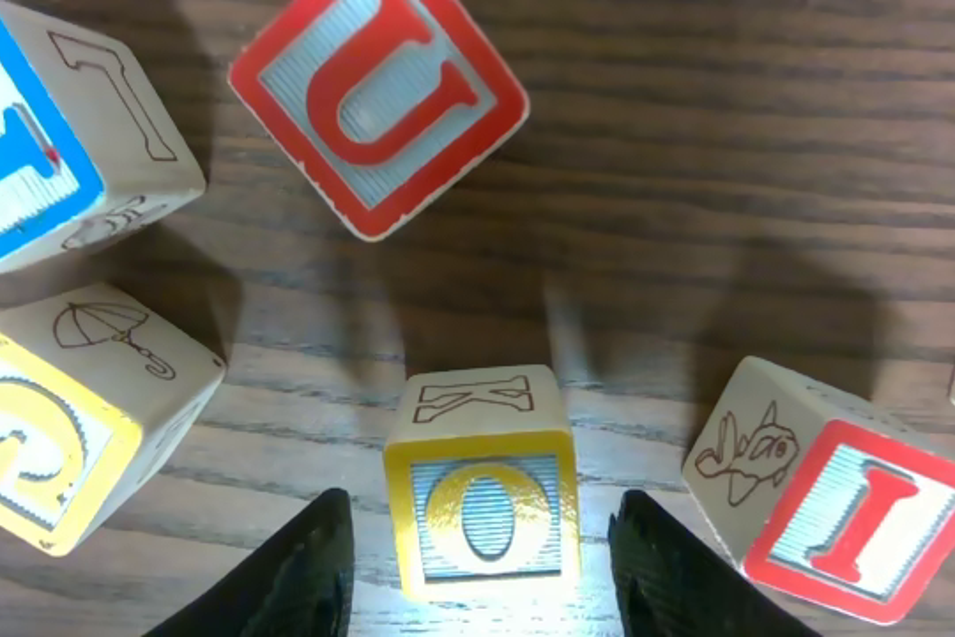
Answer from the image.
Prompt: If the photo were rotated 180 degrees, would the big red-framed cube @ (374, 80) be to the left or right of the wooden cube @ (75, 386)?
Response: left

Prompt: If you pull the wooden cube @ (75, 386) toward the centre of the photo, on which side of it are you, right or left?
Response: right

